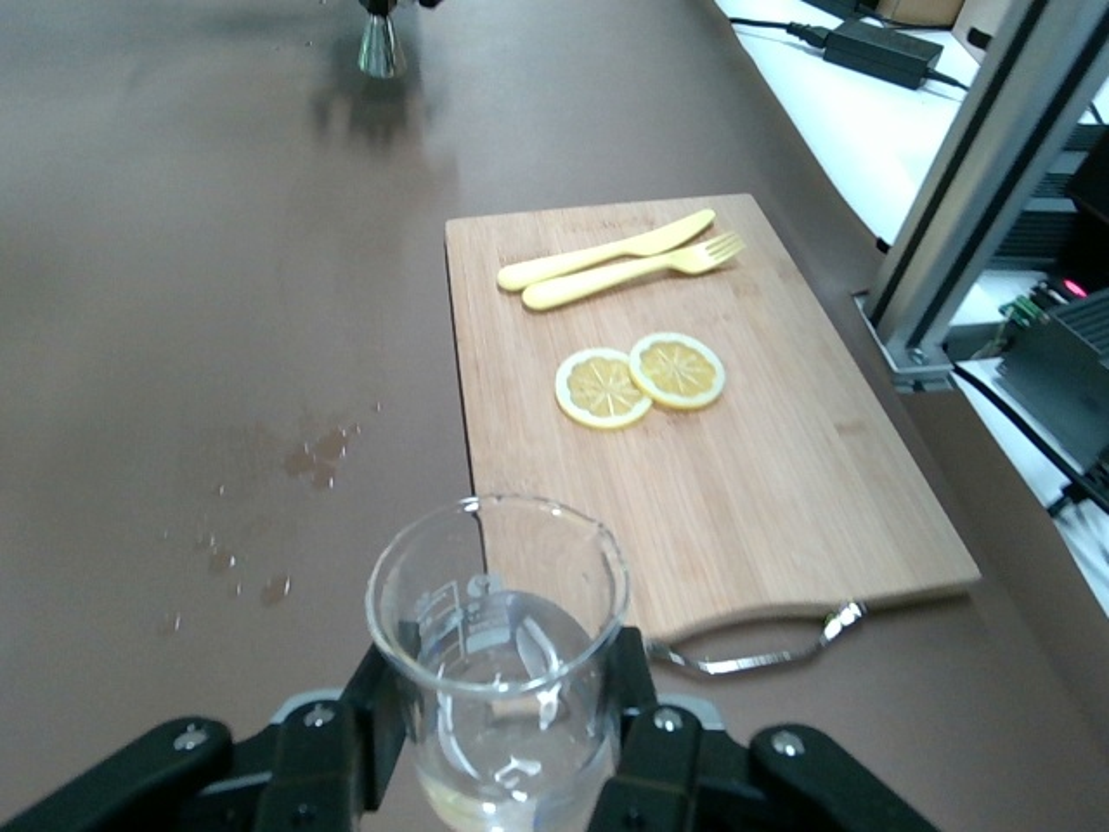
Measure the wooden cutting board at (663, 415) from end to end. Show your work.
Real size ≈ 23.6 cm
Endpoints: (468, 441), (868, 388)
Size in the image = sqrt((868 - 468)^2 + (441 - 388)^2) = 403 px
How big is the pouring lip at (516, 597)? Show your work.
Real size ≈ 5.4 cm
Endpoints: (366, 597), (629, 597)
Size in the image = 629 - 366 = 263 px
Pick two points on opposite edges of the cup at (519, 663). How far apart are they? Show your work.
Real size ≈ 4.1 cm
Endpoints: (392, 663), (603, 663)
Size in the image = 603 - 392 = 211 px
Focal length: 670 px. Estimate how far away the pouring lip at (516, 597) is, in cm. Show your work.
Distance = focal length * real size / size in the image = 670 * 5.4 / 263 = 13.8 cm
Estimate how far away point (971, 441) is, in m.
0.392
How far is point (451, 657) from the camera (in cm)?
16.7
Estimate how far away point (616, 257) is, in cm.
46.2
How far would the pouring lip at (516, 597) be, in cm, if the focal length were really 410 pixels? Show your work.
Distance = focal length * real size / size in the image = 410 * 5.4 / 263 = 8.4 cm
